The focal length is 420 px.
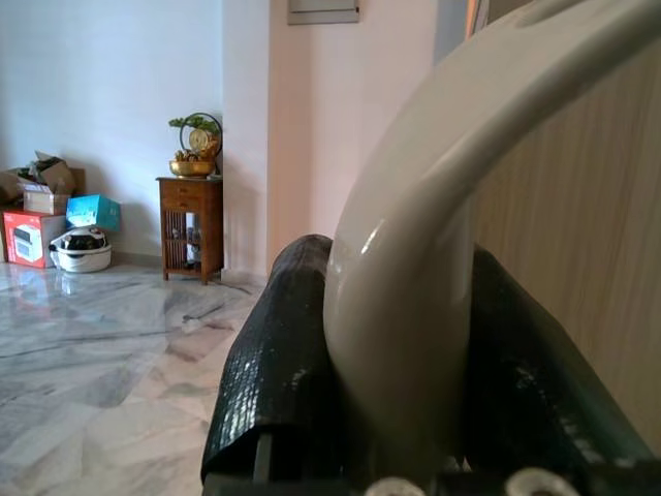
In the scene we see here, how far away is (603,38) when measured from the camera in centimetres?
6.8

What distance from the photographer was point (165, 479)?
3.472 ft

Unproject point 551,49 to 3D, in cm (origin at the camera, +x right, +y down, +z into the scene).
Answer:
(3.9, -3.4, 7.3)

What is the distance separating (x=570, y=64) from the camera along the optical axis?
70mm

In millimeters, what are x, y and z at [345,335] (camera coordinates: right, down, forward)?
(2, 13, 60)

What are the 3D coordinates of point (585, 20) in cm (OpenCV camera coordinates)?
(4.3, -3.8, 7.1)

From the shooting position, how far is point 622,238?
519 millimetres

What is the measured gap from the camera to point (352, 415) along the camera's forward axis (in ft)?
0.202

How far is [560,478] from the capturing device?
72 mm

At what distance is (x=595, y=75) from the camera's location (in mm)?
71

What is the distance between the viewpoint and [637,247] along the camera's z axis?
516 mm

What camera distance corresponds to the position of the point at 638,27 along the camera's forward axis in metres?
0.068
